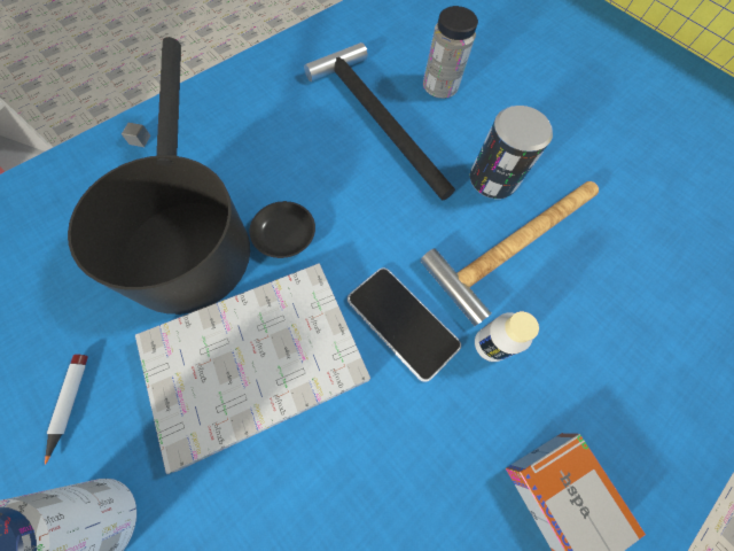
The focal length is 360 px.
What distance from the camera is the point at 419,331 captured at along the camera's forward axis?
447 millimetres

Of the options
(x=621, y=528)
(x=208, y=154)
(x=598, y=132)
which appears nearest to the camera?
(x=621, y=528)

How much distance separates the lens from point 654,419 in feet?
1.401

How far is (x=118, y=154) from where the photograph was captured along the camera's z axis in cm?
53.8

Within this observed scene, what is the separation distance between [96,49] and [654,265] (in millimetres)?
2527

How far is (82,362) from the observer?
412 mm

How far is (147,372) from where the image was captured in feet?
1.297

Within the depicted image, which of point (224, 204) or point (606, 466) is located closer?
point (606, 466)

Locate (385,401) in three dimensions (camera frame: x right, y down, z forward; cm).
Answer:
(2.2, 14.7, 42.1)

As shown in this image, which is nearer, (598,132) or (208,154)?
(208,154)

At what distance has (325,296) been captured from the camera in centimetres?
43.8

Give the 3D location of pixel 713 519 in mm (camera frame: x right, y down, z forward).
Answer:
(1129, 793, 1169)

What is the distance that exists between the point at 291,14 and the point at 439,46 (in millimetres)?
1958

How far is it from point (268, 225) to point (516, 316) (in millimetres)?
336

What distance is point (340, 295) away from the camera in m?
0.469

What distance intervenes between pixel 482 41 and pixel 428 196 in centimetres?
37.1

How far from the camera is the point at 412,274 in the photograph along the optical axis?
1.590 ft
